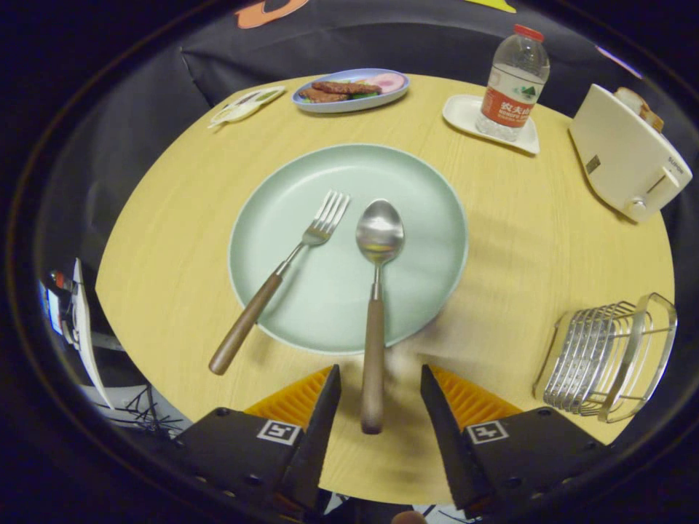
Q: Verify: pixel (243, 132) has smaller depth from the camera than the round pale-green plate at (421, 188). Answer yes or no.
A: No.
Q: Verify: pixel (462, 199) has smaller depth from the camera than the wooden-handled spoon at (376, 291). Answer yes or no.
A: No.
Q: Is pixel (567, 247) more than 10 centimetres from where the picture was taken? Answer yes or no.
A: Yes.
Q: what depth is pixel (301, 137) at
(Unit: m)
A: About 0.277 metres.
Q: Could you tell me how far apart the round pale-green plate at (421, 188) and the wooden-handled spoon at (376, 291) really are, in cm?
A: About 11.6 centimetres.
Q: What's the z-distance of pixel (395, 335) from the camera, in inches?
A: About 5.8 inches.
